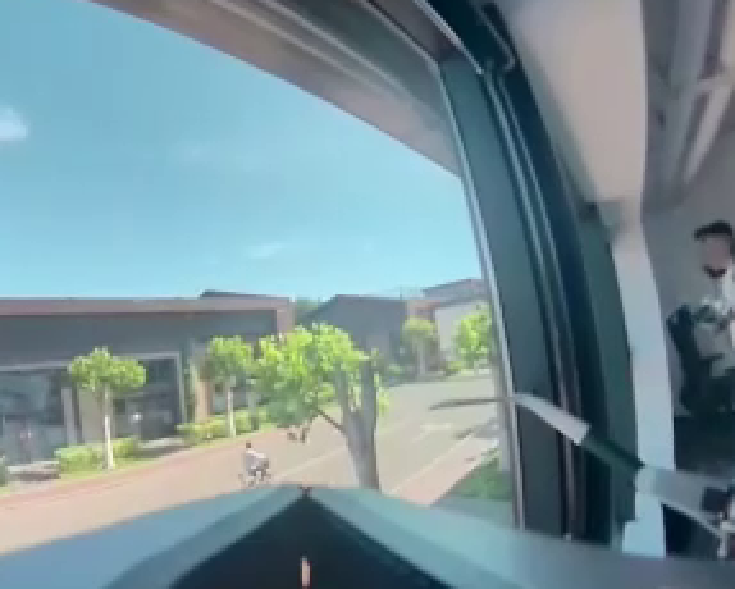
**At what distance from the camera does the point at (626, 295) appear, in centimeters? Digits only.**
217.9

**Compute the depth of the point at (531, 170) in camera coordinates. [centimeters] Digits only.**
56.1

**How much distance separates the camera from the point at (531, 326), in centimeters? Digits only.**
53.8

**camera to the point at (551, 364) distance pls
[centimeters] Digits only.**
52.5

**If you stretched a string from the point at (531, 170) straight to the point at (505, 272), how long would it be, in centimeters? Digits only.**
15.9

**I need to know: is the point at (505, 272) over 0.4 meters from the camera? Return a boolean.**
true

